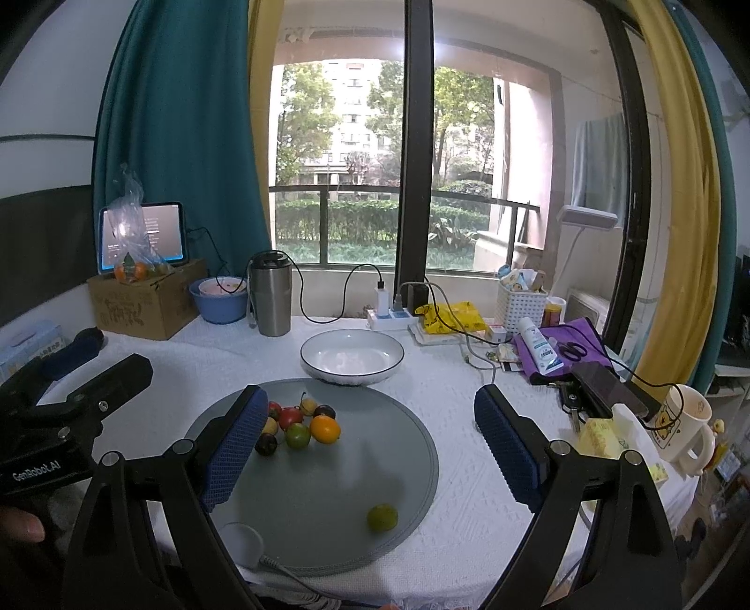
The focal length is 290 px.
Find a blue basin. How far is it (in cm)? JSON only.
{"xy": [222, 300], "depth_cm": 57.1}
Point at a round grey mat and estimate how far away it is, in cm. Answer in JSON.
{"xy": [338, 479], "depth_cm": 26.9}
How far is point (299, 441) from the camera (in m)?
0.30
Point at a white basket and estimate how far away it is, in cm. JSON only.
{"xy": [521, 301], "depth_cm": 55.4}
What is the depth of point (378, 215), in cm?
205.0
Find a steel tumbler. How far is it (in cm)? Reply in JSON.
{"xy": [271, 296], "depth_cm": 55.6}
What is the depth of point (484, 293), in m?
2.13
